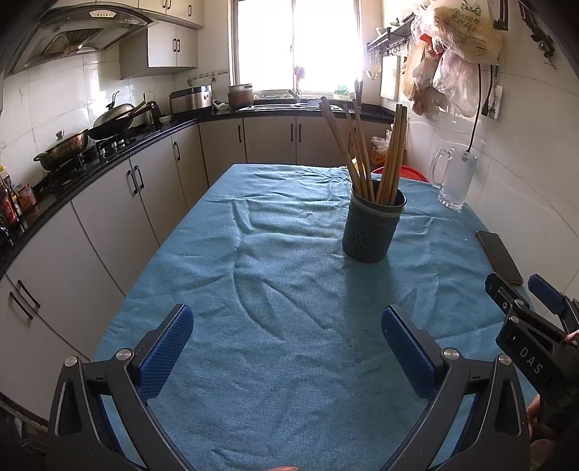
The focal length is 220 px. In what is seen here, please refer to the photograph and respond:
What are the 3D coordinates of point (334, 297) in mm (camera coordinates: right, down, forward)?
(60, 71, 276)

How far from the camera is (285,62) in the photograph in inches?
60.63

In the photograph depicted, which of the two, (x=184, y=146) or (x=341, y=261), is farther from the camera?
(x=184, y=146)

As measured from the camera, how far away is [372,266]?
0.316 meters

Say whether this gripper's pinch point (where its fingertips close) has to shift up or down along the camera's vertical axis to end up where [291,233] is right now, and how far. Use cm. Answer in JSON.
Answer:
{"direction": "up", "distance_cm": 4.9}

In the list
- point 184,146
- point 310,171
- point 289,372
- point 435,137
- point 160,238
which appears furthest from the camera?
point 184,146

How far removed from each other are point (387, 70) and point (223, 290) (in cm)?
183.8

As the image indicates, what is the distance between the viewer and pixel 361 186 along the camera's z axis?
0.297m

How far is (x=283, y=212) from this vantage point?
42.7 centimetres

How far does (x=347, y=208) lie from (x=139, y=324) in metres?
0.416

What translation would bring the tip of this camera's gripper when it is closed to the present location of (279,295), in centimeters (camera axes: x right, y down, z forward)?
(-1.0, 3.4, 14.7)

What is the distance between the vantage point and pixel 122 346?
19.6 centimetres

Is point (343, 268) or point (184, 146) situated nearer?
point (343, 268)

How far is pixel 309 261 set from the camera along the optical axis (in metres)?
0.326

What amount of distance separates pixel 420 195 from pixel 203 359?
0.590 meters

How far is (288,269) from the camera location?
0.313 m

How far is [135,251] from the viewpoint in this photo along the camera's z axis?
949mm

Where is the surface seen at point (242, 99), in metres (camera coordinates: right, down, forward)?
(-0.380, -1.181, 1.555)

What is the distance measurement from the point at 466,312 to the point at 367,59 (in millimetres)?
1965

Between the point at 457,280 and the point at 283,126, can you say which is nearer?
the point at 457,280

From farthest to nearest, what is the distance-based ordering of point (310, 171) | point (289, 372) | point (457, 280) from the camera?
point (310, 171), point (457, 280), point (289, 372)

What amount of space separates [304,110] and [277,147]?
1.080ft

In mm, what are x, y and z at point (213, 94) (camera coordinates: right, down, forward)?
(-704, -1386, 1682)

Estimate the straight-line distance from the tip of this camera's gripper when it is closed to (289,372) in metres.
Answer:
0.120

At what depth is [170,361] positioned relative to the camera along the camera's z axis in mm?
81

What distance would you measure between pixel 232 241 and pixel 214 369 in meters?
0.210

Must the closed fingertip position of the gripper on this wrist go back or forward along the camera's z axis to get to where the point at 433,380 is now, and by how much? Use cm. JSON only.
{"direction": "back", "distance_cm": 7.5}
